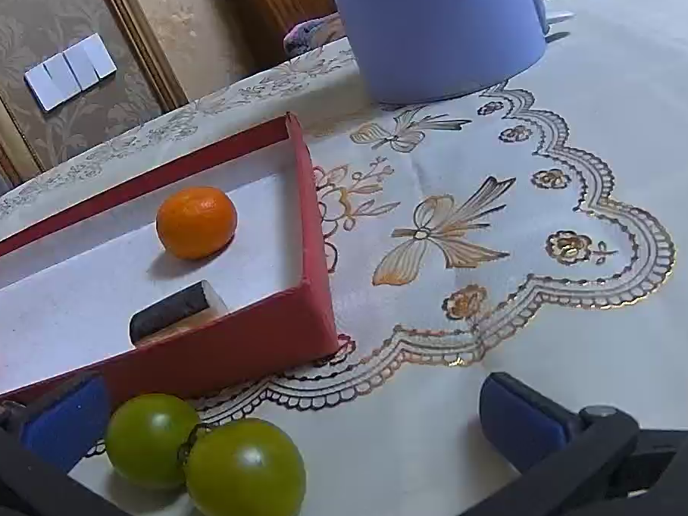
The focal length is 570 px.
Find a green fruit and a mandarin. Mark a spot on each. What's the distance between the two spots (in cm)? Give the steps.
Green fruit: at (244, 468), depth: about 14.3 cm
Mandarin: at (198, 219), depth: about 29.1 cm
Offset across the image: about 8.1 cm
Depth offset = 29.1 - 14.3 = 14.8 cm
Total distance = sqrt(offset across the image^2 + depth offset^2) = sqrt(8.1^2 + 14.8^2) = 16.9 cm
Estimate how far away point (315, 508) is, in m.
0.152
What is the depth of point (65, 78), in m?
1.006
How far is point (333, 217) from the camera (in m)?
0.293
